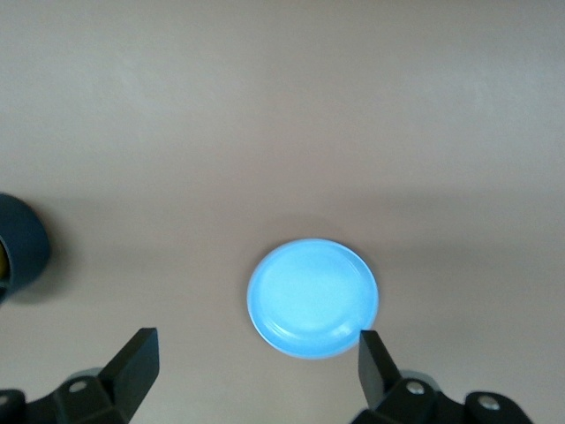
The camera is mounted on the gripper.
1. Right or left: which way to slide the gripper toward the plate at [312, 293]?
right
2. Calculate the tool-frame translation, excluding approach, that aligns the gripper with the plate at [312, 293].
right by 2.3 inches, down by 4.3 inches
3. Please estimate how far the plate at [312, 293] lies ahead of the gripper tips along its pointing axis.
~14.4 inches
